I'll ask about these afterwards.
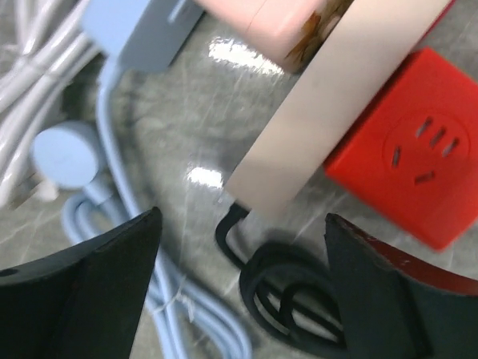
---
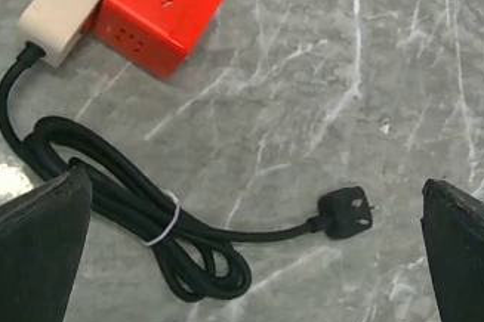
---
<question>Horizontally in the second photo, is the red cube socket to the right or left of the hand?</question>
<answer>left</answer>
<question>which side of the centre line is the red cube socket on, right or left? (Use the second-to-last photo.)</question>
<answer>right</answer>
